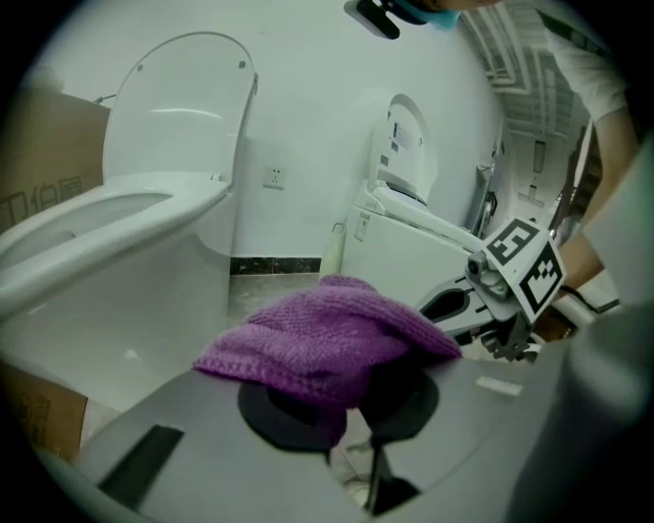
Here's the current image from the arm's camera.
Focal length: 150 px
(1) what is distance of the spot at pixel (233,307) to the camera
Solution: 504 millimetres from the camera.
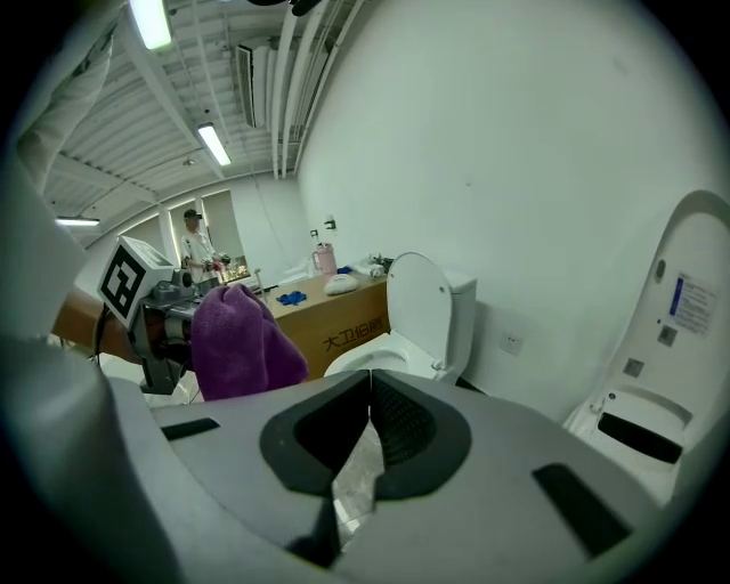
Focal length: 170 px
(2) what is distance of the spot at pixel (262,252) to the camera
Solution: 3539 millimetres from the camera.
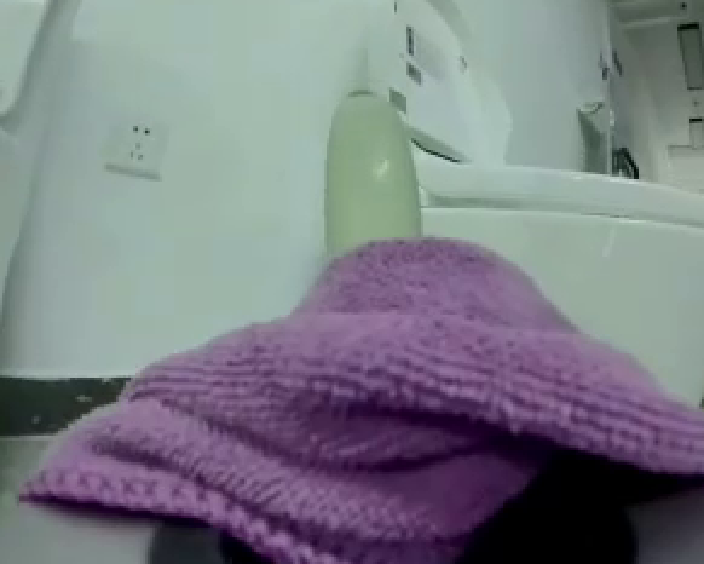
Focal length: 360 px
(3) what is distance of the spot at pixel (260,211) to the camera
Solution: 631 millimetres from the camera.
